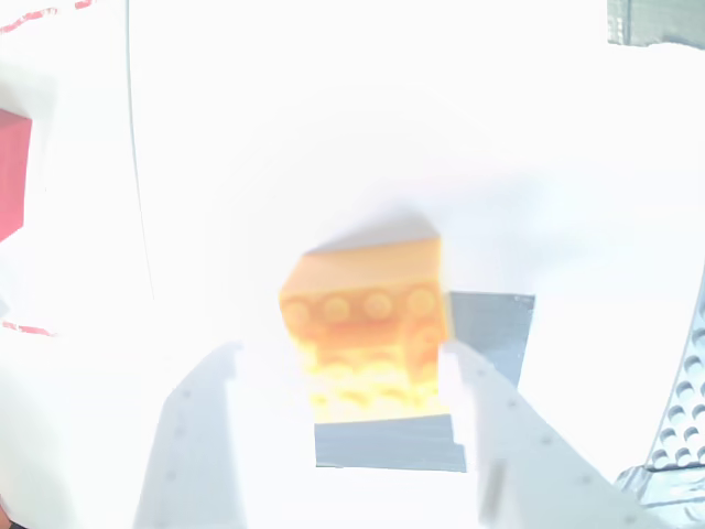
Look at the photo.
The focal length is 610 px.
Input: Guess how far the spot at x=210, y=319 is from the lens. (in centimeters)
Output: Maybe 14.4 cm.
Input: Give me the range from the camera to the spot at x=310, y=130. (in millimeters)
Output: About 124 mm.
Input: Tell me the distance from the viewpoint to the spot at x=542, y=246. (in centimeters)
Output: 12.8 cm from the camera.
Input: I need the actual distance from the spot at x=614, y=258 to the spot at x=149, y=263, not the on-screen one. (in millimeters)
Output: I get 111 mm.
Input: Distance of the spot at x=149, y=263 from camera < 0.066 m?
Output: No
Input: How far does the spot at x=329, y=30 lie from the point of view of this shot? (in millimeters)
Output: Close to 115 mm.
